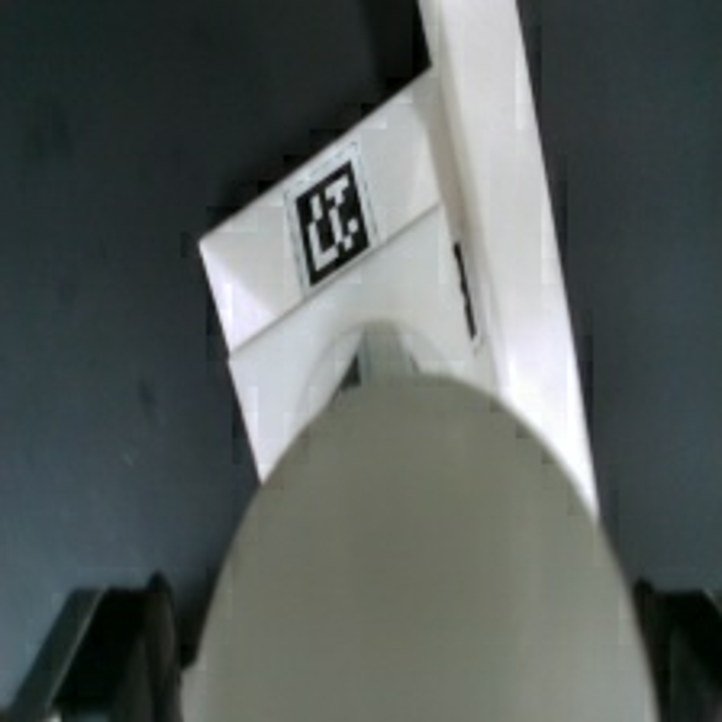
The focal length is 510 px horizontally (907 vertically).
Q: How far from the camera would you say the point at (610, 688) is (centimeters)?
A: 6.1 centimeters
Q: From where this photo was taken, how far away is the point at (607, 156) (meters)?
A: 0.186 meters
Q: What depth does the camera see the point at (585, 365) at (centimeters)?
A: 19.7 centimeters
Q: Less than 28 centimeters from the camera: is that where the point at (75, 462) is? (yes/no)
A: Yes
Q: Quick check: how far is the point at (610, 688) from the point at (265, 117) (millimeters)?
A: 148 millimeters
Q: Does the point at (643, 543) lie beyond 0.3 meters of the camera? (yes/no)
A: No
